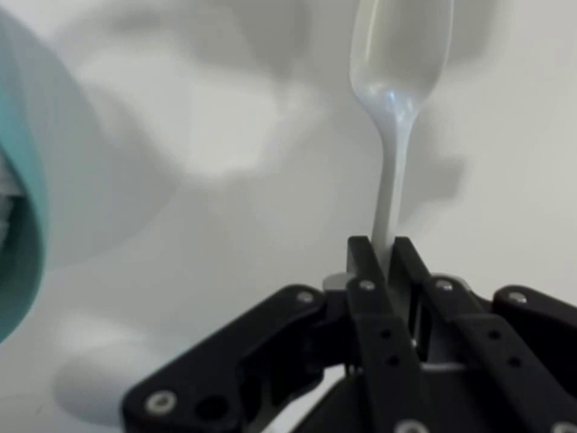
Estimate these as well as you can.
- Please verify whether the lens is less than 0.2 m from point x=347, y=197.
(A) No
(B) Yes
- (A) No
- depth of point x=335, y=191
(A) 0.56 m
(B) 0.27 m
- (B) 0.27 m
- Tell me how far into the scene point x=465, y=160 sits, measured from the camera.
(A) 0.28 m
(B) 0.90 m
(C) 0.50 m
- (A) 0.28 m
- 0.04 m — is point x=468, y=411 closer than that to the camera?
(A) No
(B) Yes
- (A) No
- Determine whether point x=213, y=93 or point x=104, y=329 is closer to the camera.
(A) point x=104, y=329
(B) point x=213, y=93
- (B) point x=213, y=93
- distance camera point x=264, y=51
(A) 0.11 m
(B) 0.21 m
- (B) 0.21 m
- Please give distance of point x=335, y=191 from point x=213, y=93.
(A) 0.10 m
(B) 0.16 m
- (A) 0.10 m
